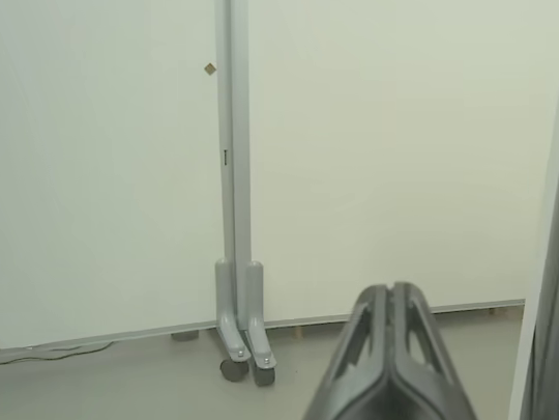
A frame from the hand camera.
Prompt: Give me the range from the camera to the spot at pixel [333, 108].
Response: About 1.22 m from the camera.

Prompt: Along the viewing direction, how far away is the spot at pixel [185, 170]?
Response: The camera is 1.22 m from the spot at pixel [185, 170].

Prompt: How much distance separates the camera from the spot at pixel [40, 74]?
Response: About 1.13 m.

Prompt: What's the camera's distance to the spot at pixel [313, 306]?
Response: Roughly 1.33 m.

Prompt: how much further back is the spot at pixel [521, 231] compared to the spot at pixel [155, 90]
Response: 0.23 m more distance.

